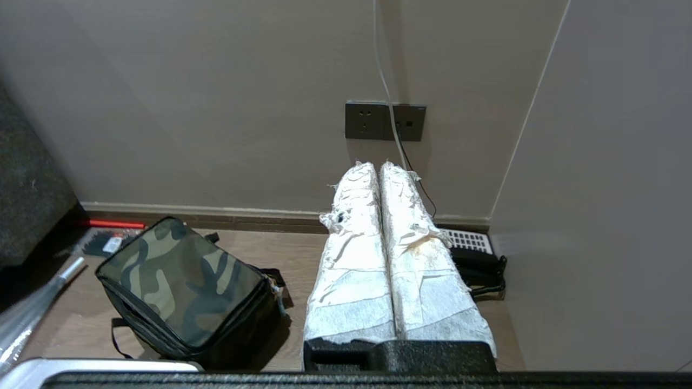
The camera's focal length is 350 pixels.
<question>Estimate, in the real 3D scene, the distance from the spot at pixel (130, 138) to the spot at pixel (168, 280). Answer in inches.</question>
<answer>15.8 inches</answer>
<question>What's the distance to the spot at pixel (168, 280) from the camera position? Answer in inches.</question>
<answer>26.5 inches</answer>
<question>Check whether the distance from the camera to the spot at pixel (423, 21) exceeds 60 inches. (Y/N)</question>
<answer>N</answer>
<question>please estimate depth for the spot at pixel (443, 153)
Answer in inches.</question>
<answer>32.9 inches</answer>
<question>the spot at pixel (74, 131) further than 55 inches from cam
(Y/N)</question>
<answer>N</answer>
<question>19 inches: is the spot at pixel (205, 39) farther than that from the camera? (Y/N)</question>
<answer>Y</answer>
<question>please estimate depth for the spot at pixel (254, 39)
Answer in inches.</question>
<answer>26.9 inches</answer>
